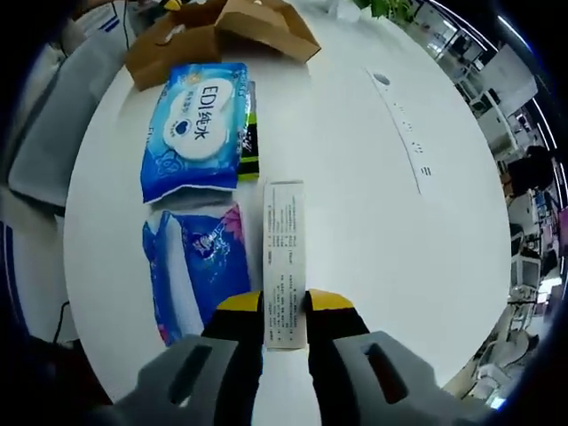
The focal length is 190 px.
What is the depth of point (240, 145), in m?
0.158
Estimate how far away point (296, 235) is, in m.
0.124
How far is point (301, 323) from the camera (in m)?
0.097
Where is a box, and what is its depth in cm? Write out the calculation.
Location: (285, 237)
Edges: (262, 265), (304, 264)
Size in the image = sqrt((304 - 262)^2 + (265 - 264)^2) = 42 px
Actual size: about 2.8 cm
Depth = focal length * actual size / size in the image = 190 * 2.8 / 42 = 12.7 cm
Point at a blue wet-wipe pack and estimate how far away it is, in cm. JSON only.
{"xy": [198, 122], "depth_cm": 15.9}
